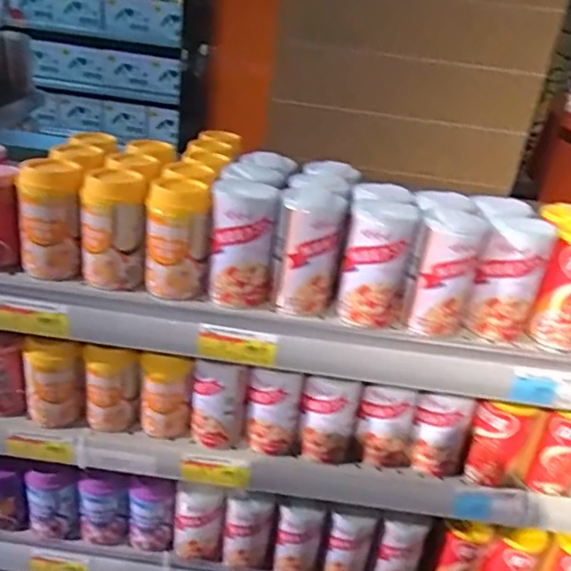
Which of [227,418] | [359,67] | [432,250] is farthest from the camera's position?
[359,67]

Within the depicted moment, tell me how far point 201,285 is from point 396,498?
341 mm

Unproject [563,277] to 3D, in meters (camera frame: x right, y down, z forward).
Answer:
(0.275, -0.008, 0.558)

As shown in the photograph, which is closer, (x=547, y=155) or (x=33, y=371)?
(x=33, y=371)

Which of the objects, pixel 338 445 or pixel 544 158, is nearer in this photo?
pixel 338 445

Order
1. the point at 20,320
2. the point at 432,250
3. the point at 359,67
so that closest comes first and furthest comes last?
the point at 432,250
the point at 20,320
the point at 359,67

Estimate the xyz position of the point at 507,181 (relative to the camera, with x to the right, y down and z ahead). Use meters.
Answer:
(0.383, -0.179, 0.972)

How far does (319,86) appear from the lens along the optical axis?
1051mm

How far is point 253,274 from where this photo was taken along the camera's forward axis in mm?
566

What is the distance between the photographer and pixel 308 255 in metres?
0.553

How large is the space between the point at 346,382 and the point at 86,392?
0.994ft

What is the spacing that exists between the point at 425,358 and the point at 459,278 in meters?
0.089

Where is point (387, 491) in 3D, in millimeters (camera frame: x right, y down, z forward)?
(120, 242, 662)

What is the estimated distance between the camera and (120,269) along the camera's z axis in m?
0.581

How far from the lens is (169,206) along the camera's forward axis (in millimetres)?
554

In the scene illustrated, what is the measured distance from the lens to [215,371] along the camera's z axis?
62.6 centimetres

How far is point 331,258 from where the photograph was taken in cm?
55.7

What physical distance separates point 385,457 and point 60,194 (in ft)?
1.535

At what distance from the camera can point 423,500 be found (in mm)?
658

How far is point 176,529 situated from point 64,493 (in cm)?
15.4

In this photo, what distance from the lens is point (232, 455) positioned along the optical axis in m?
0.673

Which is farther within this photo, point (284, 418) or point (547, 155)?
point (547, 155)

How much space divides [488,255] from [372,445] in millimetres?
264
